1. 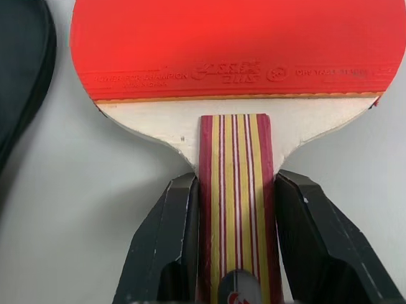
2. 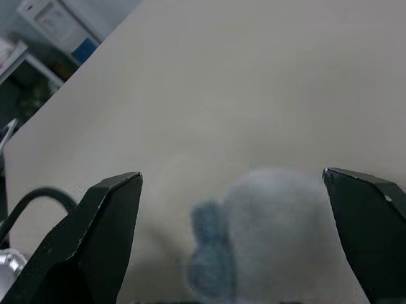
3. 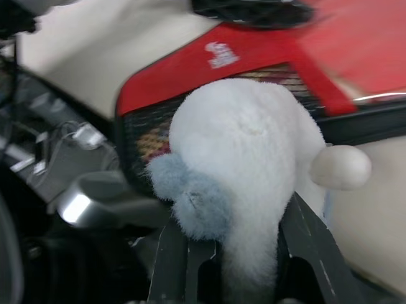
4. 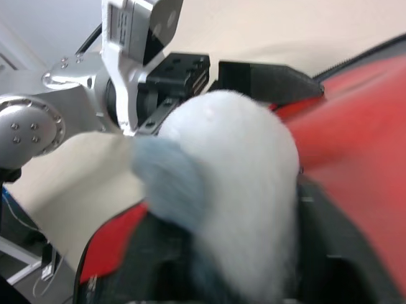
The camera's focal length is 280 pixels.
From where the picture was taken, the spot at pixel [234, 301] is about 0.065 m away.
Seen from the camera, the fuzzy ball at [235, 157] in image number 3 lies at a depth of 0.065 m.
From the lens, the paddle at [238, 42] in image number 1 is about 0.110 m away.
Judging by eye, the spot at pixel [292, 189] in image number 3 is 0.073 m from the camera.
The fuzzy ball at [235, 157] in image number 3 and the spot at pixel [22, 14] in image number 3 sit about 0.229 m from each other.
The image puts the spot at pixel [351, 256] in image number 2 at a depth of 0.086 m.
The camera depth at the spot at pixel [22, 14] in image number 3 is 0.209 m.
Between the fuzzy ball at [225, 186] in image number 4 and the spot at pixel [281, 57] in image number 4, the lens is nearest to the fuzzy ball at [225, 186] in image number 4.
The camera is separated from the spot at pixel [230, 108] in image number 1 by 0.104 m.
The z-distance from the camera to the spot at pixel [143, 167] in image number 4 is 0.067 m.
